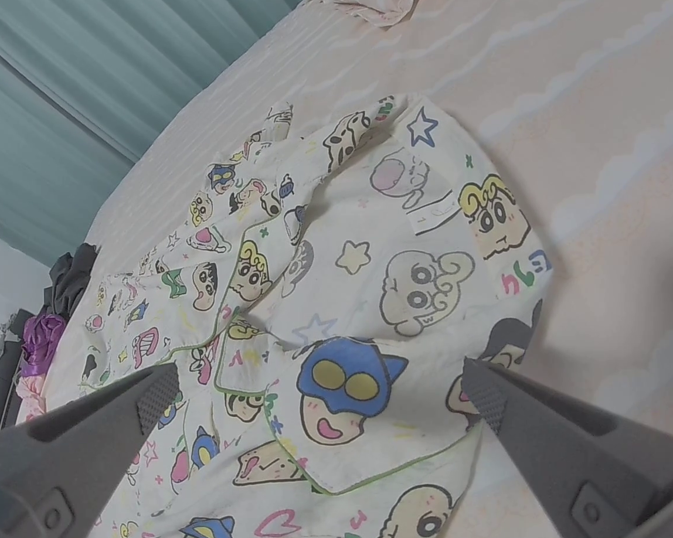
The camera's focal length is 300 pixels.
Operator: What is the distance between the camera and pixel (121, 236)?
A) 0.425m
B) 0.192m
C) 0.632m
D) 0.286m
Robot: C
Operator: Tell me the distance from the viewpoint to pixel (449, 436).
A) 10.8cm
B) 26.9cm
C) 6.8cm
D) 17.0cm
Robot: A
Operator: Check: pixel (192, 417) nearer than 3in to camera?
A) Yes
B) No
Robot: B
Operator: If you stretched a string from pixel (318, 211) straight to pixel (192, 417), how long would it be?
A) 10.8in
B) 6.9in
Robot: B
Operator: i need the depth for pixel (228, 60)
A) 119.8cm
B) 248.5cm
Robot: A
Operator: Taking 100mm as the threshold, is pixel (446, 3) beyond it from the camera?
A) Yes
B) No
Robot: A
